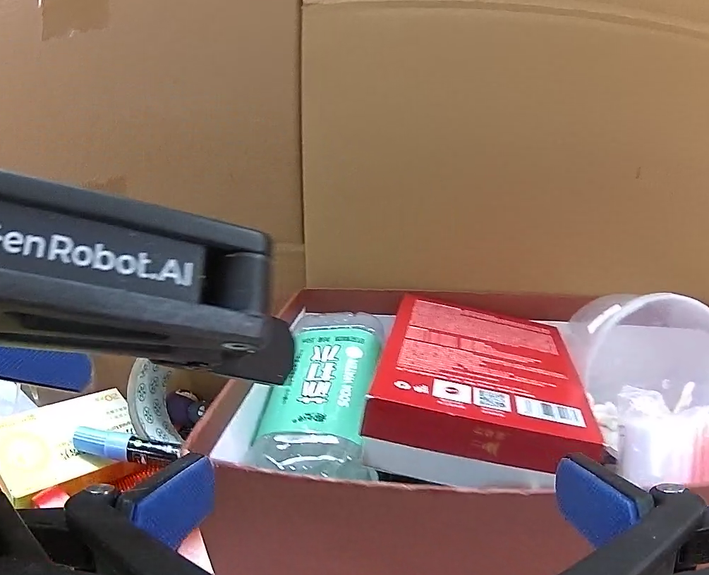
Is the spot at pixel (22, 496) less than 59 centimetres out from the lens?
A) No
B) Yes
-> B
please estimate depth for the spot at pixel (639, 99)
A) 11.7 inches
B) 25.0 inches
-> A
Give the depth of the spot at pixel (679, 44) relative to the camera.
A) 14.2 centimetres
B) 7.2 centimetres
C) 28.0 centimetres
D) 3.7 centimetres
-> C
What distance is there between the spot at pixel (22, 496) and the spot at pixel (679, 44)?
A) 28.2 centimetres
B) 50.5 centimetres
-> B
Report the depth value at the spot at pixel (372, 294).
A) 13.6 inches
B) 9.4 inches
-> A
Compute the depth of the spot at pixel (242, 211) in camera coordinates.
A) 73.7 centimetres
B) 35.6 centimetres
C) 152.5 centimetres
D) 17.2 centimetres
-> B
